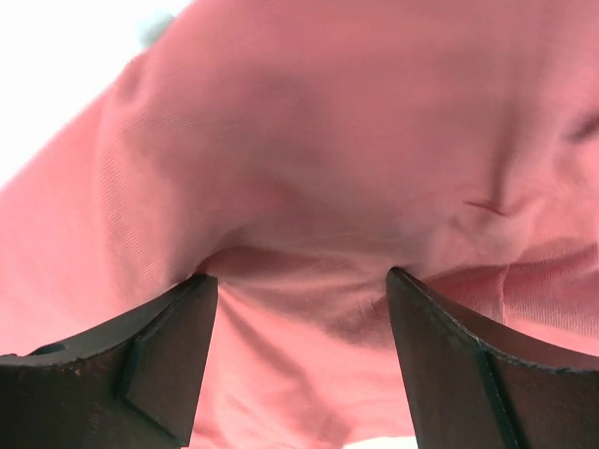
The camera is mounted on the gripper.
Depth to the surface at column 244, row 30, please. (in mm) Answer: ~92 mm
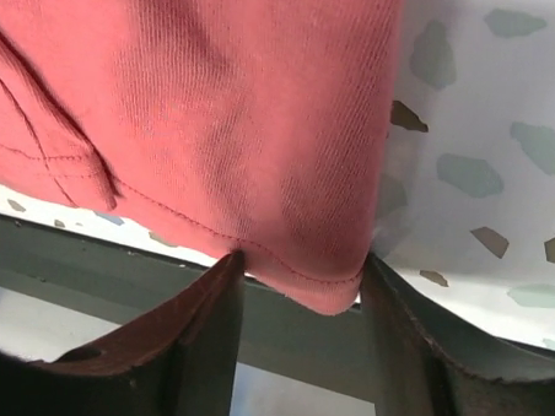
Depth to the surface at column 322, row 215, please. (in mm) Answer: ~117 mm
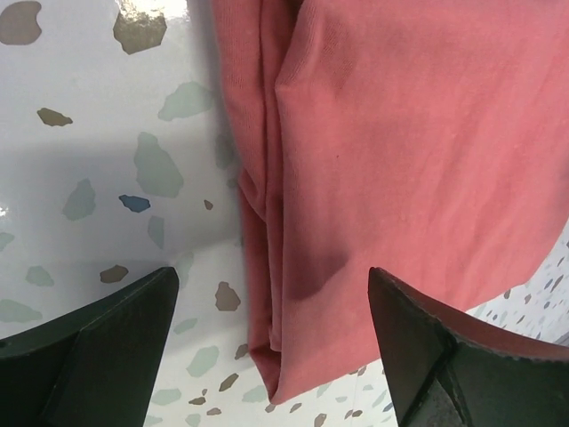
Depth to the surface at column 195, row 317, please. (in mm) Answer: ~168 mm
